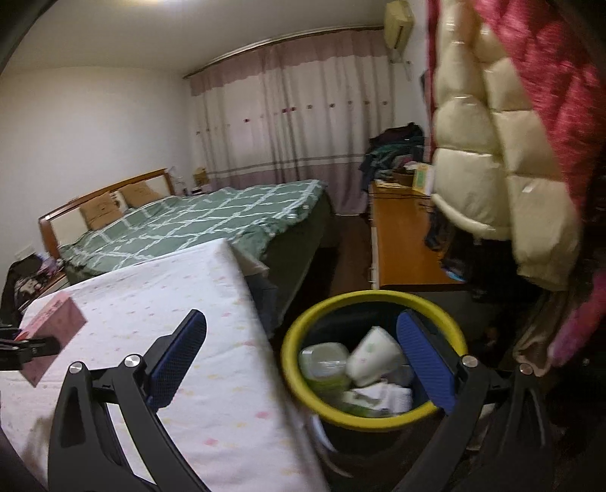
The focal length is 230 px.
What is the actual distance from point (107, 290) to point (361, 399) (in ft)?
1.697

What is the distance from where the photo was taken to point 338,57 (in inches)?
84.38

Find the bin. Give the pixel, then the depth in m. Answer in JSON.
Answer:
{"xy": [373, 303], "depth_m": 0.360}

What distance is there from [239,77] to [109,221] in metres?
2.496

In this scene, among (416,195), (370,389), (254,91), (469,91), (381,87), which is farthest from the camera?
(254,91)

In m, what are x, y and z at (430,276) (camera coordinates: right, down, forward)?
(0.365, 0.080, 0.578)

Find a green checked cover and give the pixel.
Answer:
(212, 223)

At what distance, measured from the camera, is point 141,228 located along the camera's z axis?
1685 millimetres

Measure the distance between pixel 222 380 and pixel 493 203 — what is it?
0.400 meters

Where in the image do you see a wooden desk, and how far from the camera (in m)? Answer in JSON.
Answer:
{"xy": [402, 242], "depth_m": 0.803}

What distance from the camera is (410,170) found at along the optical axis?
5.119 ft

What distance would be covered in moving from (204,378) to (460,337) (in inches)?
12.16

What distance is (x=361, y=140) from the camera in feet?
8.335

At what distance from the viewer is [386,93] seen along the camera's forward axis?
2.263 m

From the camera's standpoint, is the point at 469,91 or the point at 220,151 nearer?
the point at 469,91

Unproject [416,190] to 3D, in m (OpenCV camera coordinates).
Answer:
(0.819, -0.405, 1.465)

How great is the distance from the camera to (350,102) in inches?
93.68

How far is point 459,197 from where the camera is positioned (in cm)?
31.9

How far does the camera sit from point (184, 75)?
264.1cm

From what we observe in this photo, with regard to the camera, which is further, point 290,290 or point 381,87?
point 381,87
